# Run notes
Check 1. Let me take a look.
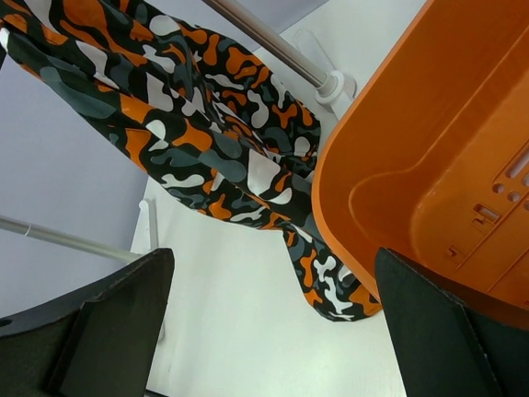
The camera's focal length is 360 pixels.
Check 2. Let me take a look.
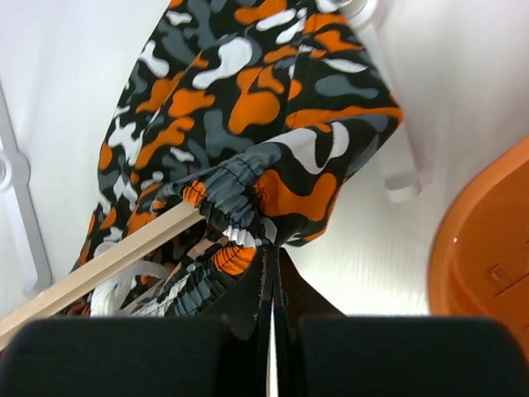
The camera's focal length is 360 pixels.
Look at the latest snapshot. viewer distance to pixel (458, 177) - 0.316 m
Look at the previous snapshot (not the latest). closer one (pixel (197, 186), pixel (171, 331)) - pixel (197, 186)
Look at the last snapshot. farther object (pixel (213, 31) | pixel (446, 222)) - pixel (213, 31)
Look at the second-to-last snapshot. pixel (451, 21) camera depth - 0.282 m
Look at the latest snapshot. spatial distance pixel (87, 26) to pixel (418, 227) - 0.483 m
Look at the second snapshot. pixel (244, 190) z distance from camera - 0.138 m
